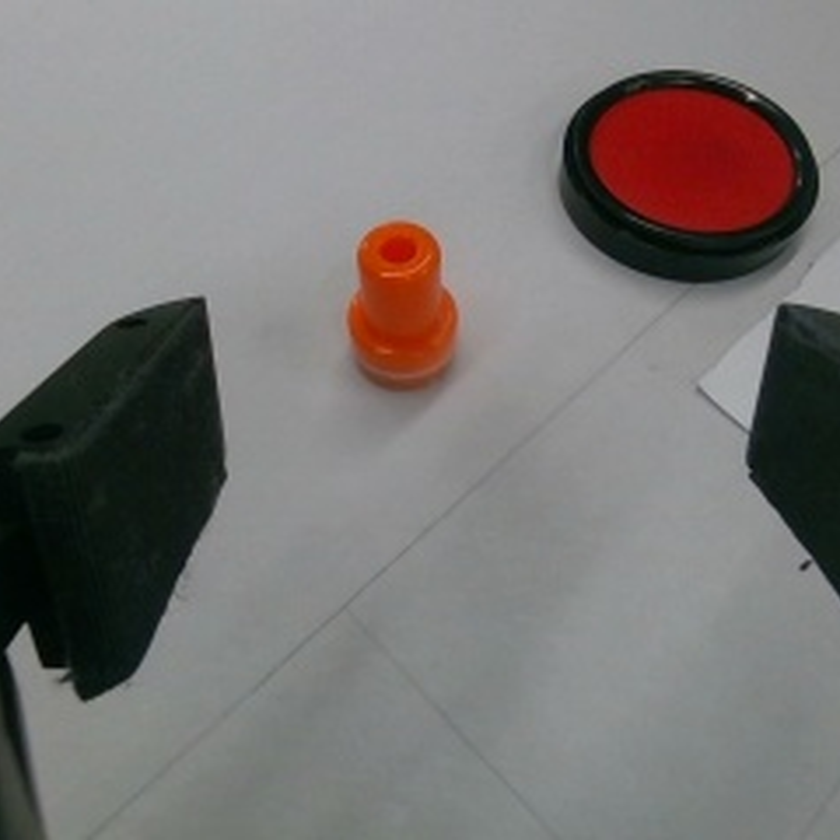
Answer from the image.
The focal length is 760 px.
**To stop the red disc from being pushed sideways into the orange knob, which side of the red disc should a stopper go on, right or left, as the camera sees it? Answer in JSON.**
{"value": "left"}

**Would the red disc be on the right or left hand side of a person looking over the camera's shoulder? Answer in JSON.**
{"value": "right"}

**In pixel coordinates where y counts downward from the top row, which of the red disc or the orange knob has the smaller y value? Answer in JSON.**
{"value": "the red disc"}

